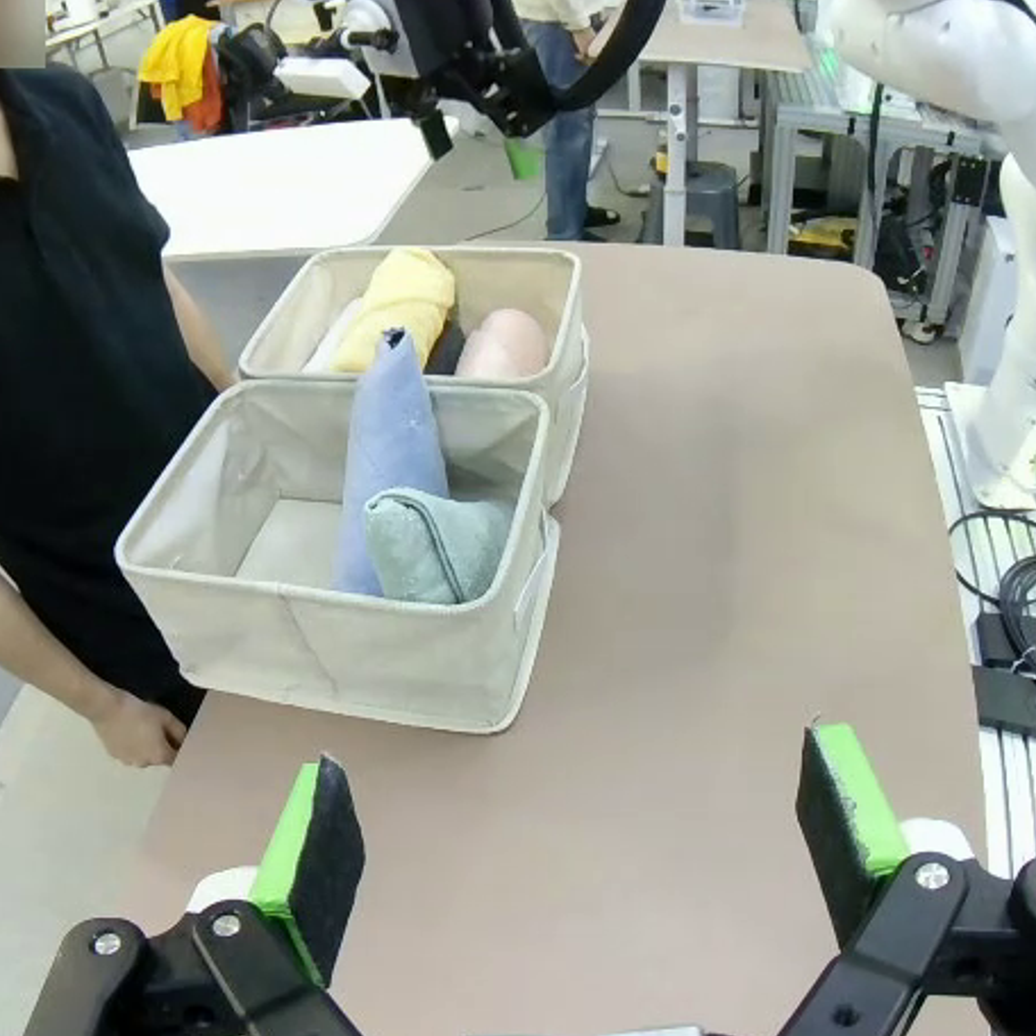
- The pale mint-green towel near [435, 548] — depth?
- About 19.2 in
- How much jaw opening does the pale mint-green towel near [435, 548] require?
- About 2.5 in
